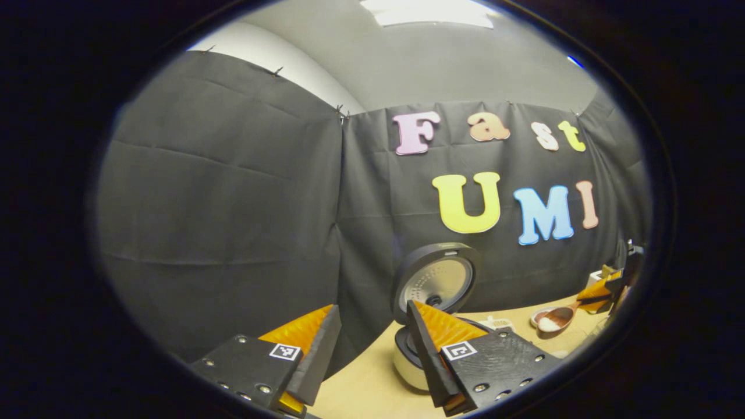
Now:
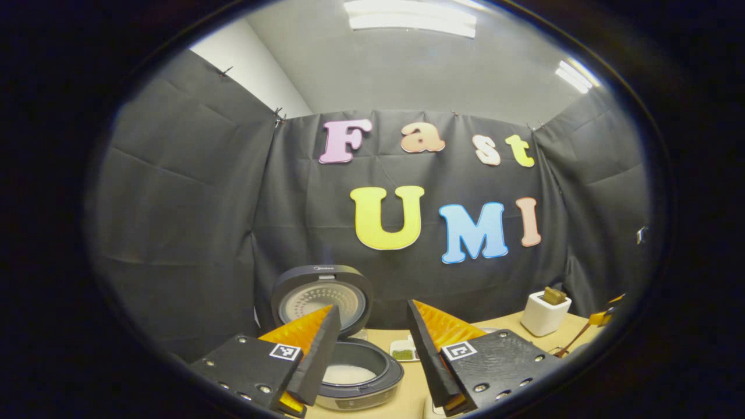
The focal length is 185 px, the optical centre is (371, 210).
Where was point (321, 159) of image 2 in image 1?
[398, 151]
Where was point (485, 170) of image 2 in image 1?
[547, 155]
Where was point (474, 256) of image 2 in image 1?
[545, 237]
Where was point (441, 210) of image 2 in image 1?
[515, 194]
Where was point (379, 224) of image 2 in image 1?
[462, 209]
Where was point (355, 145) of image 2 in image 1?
[428, 136]
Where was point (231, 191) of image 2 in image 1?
[313, 186]
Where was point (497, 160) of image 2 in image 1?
[555, 146]
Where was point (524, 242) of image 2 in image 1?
[585, 224]
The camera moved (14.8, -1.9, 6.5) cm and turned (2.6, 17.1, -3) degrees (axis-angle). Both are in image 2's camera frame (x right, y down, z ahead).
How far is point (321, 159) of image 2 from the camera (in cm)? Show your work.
Same point in image 1: (398, 151)
Lens distortion: too large to triangulate
Estimated depth ≈ 97.5 cm
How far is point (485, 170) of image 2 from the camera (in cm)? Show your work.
Same point in image 1: (547, 155)
Lens distortion: too large to triangulate
Estimated depth ≈ 89.3 cm
